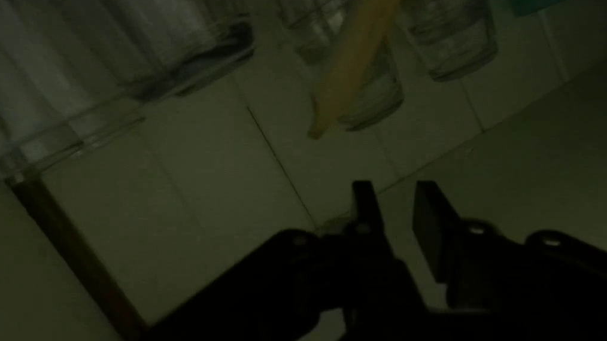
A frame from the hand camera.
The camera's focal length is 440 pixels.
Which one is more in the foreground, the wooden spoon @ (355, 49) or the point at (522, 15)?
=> the wooden spoon @ (355, 49)
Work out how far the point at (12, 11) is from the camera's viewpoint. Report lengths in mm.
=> 154 mm
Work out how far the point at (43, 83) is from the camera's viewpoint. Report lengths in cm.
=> 16.0 cm
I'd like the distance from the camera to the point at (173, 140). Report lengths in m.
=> 0.336 m
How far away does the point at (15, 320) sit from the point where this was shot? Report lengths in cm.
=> 26.4 cm
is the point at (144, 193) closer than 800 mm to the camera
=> yes
